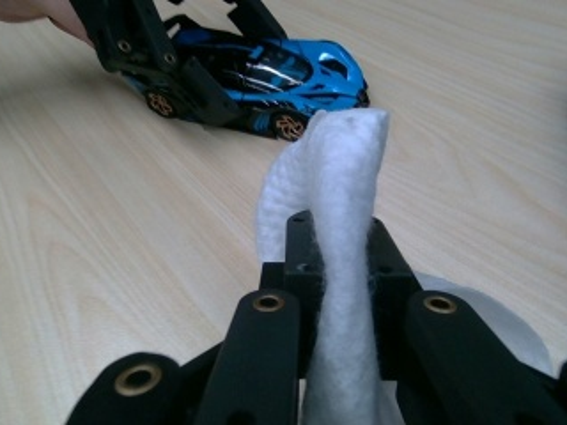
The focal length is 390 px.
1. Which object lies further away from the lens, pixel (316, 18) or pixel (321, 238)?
Pixel (316, 18) is deeper.
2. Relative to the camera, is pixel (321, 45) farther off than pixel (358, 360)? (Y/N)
Y
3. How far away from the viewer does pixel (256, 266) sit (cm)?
17.2 cm or so.
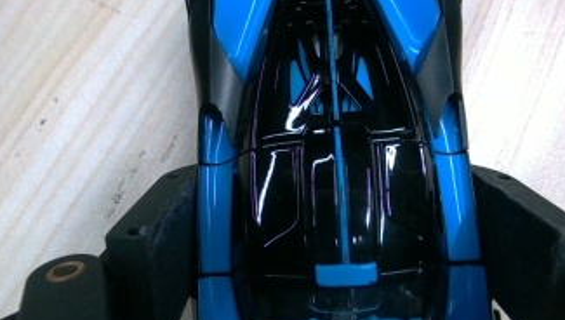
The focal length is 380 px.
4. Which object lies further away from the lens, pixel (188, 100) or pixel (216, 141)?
Pixel (188, 100) is deeper.
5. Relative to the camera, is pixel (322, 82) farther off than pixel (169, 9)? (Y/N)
N
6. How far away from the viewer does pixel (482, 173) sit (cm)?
8.2 cm or so.
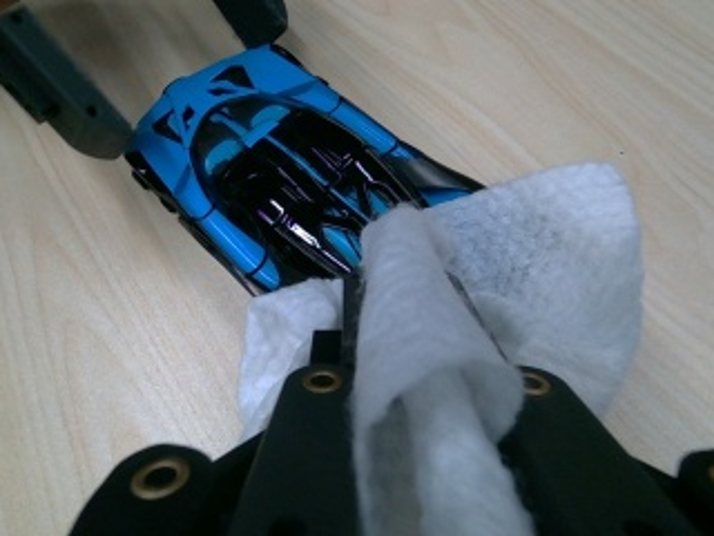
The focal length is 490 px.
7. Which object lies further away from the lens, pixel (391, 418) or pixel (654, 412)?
Pixel (654, 412) is deeper.
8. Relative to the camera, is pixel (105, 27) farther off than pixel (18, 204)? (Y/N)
Y
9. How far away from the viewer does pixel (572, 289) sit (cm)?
10.1 cm or so.
